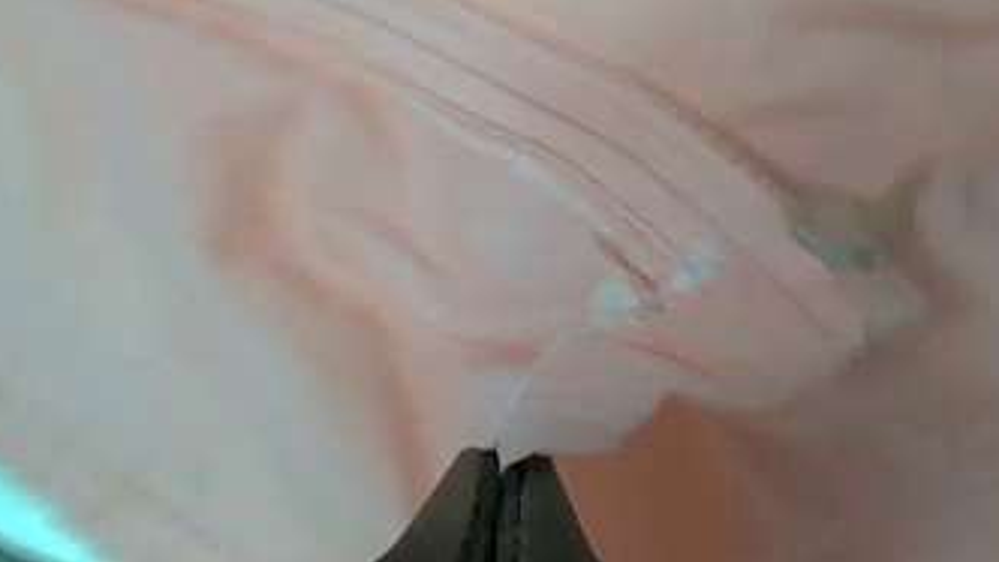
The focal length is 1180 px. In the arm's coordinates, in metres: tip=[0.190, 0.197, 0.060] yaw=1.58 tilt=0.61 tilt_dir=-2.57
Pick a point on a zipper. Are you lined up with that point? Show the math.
Zipper: at (494, 121)
Spot straight below the gripper: (617, 351)
Error right in the picture ≈ -0.021 m
Error up in the picture ≈ 0.035 m
Picture right, in the arm's axes = (cos(yaw), sin(yaw)) = (cos(1.58), sin(1.58)) = (-0.009, 1.000)
Picture up, in the arm's axes = (-sin(yaw), cos(yaw)) = (-1.000, -0.009)
Move = error right × picture right + error up × picture up = -0.021 × (-0.009, 1.000) + 0.035 × (-1.000, -0.009) = (-0.035, -0.021) m
Goal = tip + move = (0.190, 0.197) + (-0.035, -0.021) = (0.155, 0.176) m
Distance to move = √((-0.035)² + (-0.021)²) = 0.041 m
Lined up (within 0.02 m)? 0.041 ≥ 0.02, so no
